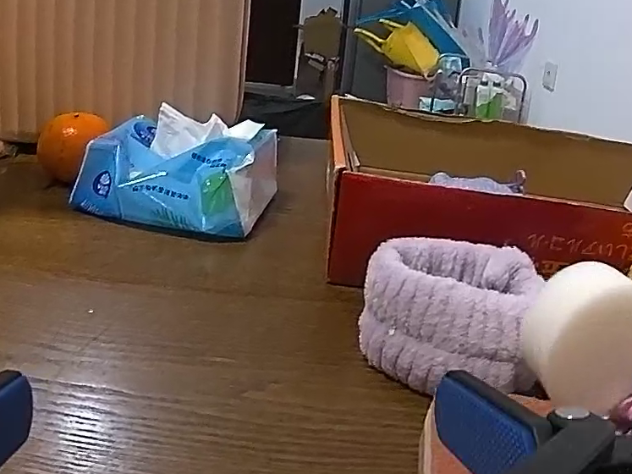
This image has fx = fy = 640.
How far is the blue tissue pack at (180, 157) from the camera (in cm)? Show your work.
Actual size ≈ 8.6 cm
Edge pixels: (165, 232), (189, 117)
Size in the image = √((189 - 165)² + (232 - 117)²) = 117 px
Distance from the camera = focal length · actual size / size in the image = 640 · 8.6 / 117 = 47.0 cm
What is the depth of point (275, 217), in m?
0.474
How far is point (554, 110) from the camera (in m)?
1.797
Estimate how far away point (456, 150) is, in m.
0.565
